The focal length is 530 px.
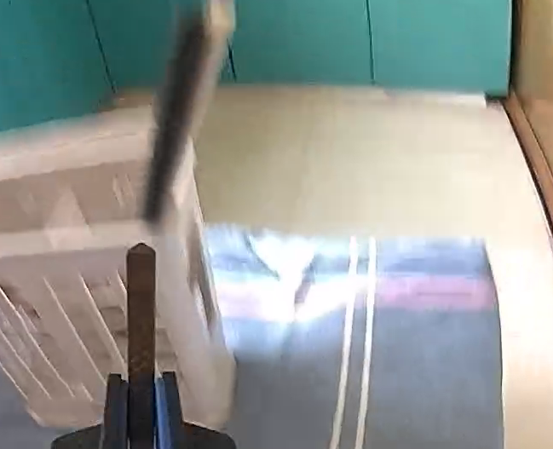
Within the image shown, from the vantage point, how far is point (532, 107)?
1.290 meters

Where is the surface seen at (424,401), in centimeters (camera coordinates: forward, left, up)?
(28.5, -9.0, -9.9)

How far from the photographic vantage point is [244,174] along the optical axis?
4.330 feet

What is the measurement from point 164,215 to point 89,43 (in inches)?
60.17

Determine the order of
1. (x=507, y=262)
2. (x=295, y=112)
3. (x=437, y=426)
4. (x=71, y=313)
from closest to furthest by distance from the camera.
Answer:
(x=71, y=313)
(x=437, y=426)
(x=507, y=262)
(x=295, y=112)

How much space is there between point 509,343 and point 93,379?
798mm

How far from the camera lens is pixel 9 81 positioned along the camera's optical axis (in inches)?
45.90

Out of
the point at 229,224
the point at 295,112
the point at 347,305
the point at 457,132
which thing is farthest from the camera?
the point at 295,112

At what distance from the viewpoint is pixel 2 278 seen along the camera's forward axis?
0.226 meters

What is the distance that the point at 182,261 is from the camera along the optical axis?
0.224 meters

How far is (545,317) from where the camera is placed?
2.942ft

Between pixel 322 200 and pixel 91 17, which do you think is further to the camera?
pixel 91 17

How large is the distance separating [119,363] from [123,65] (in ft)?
5.089

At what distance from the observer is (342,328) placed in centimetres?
33.6

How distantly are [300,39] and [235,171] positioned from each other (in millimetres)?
489

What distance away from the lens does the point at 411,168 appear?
128.9 centimetres

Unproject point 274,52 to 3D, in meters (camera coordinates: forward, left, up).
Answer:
(1.547, -0.012, 0.521)

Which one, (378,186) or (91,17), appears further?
(91,17)

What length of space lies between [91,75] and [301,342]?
1460mm

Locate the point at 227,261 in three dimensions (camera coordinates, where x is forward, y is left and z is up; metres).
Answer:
(0.393, 0.036, -0.027)

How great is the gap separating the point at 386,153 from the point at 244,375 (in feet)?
3.631

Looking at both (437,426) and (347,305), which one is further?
(347,305)

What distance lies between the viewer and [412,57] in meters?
1.481
